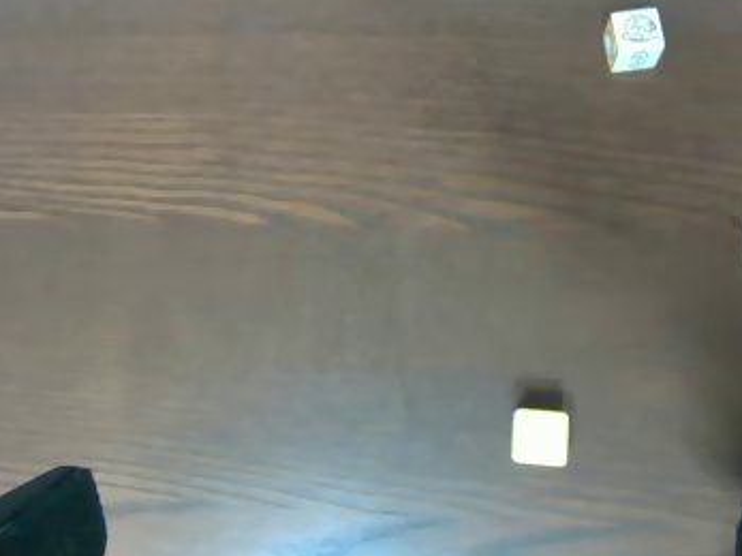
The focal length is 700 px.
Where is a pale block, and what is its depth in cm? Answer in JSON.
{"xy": [539, 426], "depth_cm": 39.3}
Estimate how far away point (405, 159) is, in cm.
47.2
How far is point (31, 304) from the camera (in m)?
0.471
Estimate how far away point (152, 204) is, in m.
0.481
